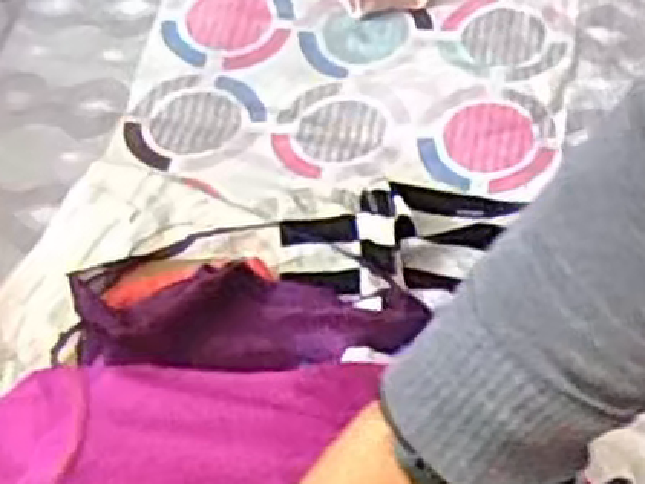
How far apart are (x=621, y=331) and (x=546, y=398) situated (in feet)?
0.12

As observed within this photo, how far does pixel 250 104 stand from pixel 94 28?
5.90 inches

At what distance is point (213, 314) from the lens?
76.3 centimetres

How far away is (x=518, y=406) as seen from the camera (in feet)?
1.28

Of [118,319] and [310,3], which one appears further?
[310,3]

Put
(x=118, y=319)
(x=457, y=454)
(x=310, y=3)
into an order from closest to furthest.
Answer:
(x=457, y=454) → (x=118, y=319) → (x=310, y=3)

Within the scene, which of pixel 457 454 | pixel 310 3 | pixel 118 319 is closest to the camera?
pixel 457 454

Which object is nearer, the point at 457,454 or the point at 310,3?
the point at 457,454

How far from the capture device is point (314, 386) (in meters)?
0.65

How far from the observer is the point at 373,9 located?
0.93 meters

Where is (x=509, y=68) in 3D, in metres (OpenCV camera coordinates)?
(0.142, -0.132, 0.886)

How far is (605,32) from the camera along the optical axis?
0.90 meters

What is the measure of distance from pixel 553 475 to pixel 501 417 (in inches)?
1.32

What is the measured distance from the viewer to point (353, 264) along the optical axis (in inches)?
32.15

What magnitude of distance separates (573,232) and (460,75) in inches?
20.89

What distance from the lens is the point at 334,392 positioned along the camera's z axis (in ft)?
2.10

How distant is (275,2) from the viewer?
3.088 ft

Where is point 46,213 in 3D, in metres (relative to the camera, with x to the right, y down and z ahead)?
(-0.194, -0.021, 0.878)

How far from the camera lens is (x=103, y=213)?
85.6cm

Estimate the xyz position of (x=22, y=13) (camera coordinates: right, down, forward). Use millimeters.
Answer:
(-238, -184, 976)

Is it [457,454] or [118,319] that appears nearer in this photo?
[457,454]

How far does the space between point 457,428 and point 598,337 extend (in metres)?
0.06

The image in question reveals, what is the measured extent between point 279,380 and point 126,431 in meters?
0.08
